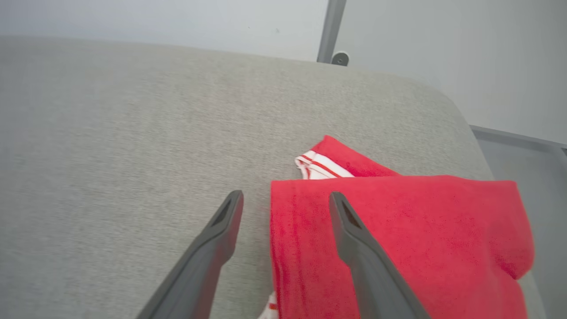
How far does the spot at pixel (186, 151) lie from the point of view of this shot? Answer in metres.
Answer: about 0.221 m
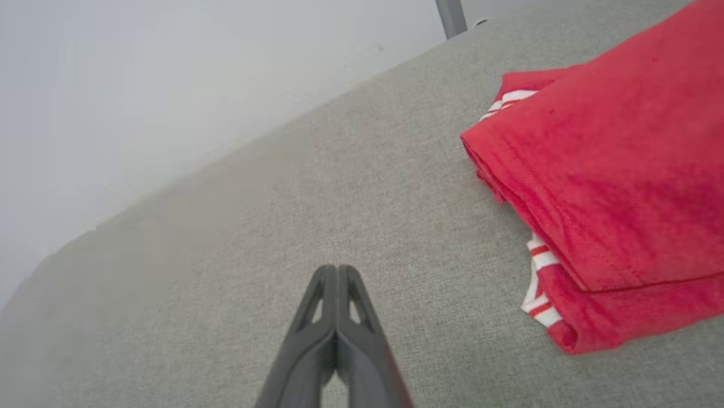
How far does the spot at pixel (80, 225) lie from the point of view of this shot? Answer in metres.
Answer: about 0.787 m
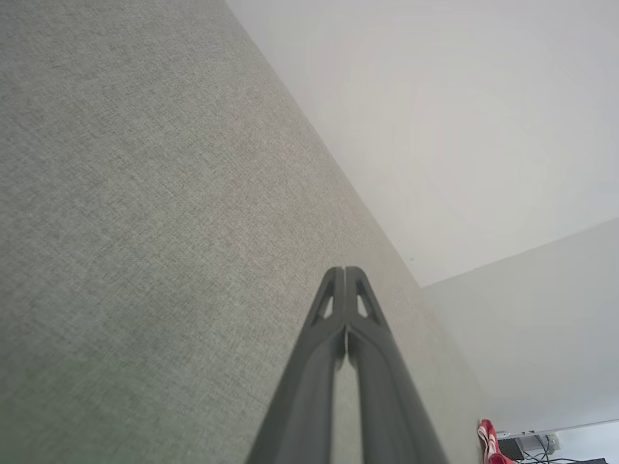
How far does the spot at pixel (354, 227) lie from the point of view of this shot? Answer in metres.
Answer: about 0.364 m
